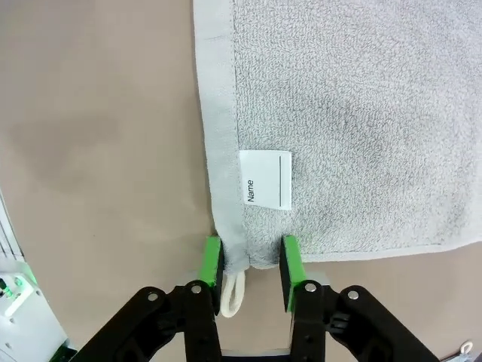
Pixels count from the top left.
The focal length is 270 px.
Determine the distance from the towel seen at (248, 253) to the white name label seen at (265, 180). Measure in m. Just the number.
0.047
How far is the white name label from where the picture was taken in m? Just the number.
0.145
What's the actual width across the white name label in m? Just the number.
0.026
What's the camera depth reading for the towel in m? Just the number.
0.161
